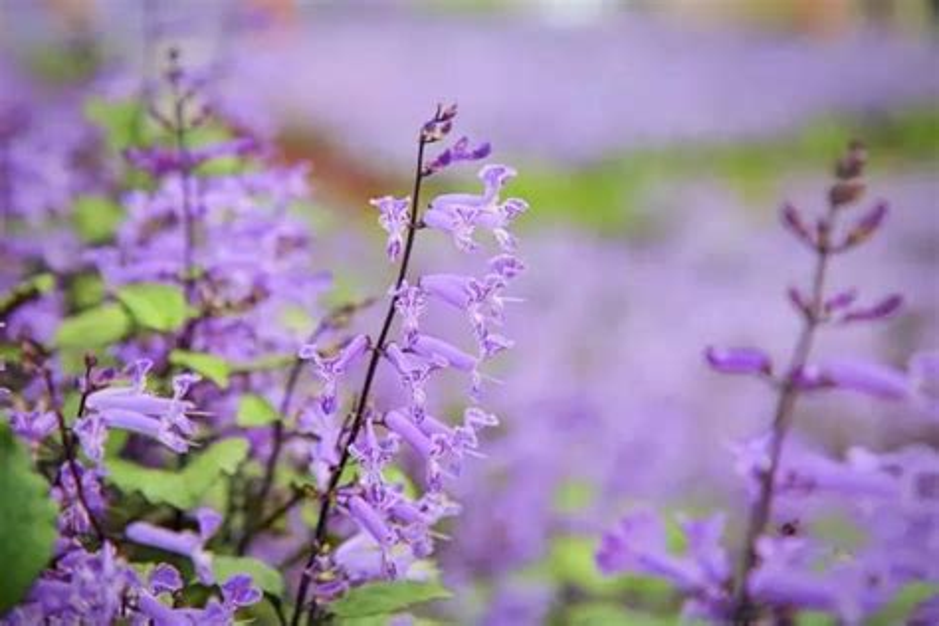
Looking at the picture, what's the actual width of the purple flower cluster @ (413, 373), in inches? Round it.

2 in

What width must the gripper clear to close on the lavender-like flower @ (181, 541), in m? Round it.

0.01 m

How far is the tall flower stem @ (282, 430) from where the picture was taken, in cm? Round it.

62 cm

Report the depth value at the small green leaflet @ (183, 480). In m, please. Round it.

0.58 m

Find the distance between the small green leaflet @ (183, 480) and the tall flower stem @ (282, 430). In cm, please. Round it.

4 cm

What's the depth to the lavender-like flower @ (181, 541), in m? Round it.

0.58 m

